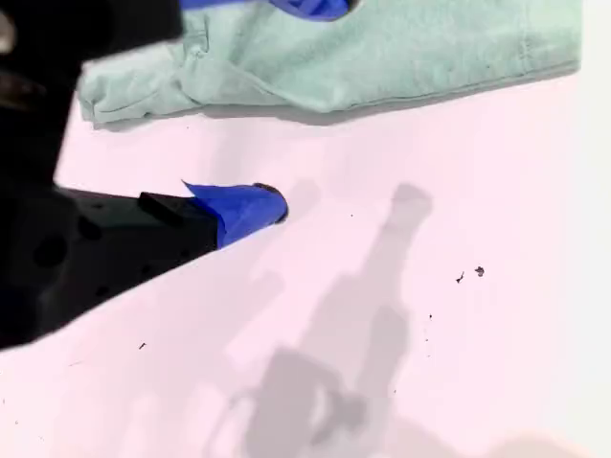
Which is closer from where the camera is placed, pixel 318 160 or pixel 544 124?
pixel 544 124

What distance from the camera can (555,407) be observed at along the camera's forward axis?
4.75 inches

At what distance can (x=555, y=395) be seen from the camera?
121 millimetres

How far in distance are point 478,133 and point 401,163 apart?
0.101 ft

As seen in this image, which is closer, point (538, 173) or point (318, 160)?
point (538, 173)

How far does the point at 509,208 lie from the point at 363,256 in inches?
2.30

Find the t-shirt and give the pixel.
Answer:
(382, 46)

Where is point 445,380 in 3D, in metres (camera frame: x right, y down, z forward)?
(0.048, 0.057, 0.141)

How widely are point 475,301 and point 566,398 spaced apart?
38mm

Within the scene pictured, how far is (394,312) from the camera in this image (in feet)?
0.516

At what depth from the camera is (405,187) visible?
164 millimetres

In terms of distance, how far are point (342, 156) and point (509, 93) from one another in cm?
7.0

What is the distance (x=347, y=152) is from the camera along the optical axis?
0.183 meters

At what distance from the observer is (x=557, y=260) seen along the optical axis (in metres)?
0.129

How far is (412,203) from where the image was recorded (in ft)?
0.529

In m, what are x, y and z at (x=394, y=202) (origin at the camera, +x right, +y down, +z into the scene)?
(0.036, -0.012, 0.166)

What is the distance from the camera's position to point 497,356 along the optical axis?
5.26 inches

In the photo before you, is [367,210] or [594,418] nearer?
[594,418]
